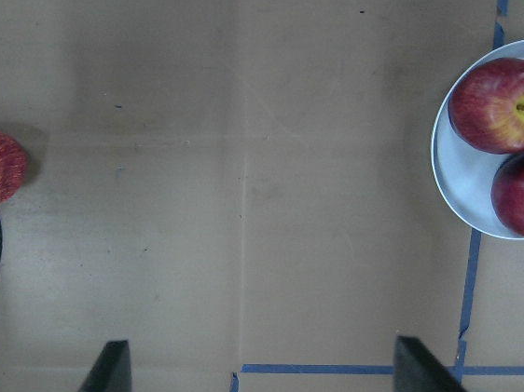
[request] If the apple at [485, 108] were removed, would the number of items to the left of the gripper, from the camera's view, go down?
[reply] no
[request] If only the right half of the picture were blacked out, would the apple be mostly blacked out too?
[reply] yes
[request] If the plate at [464, 169] were slid sideways to the farther side edge of the photo, which edge would it reach, left or right?
[reply] left
[request] To get the plate at [464, 169] more centred, should the arm rotate the camera a bit left?
[reply] no
